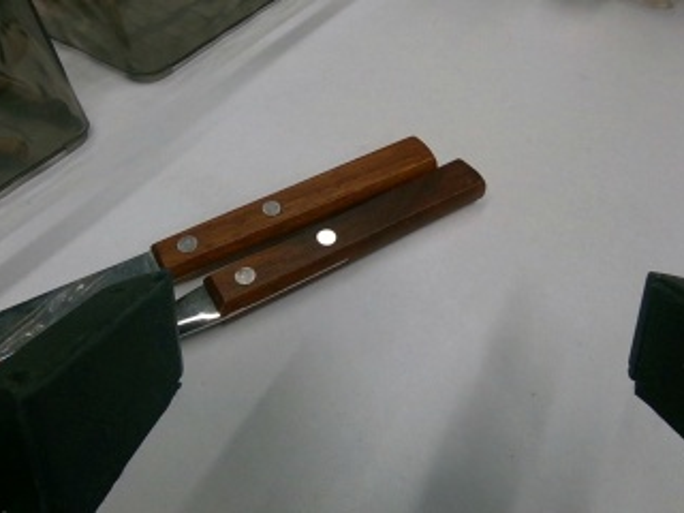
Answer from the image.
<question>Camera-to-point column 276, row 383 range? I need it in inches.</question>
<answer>4.9</answer>
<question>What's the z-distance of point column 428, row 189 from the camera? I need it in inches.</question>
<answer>6.1</answer>
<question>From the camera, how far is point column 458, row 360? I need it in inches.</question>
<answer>5.1</answer>
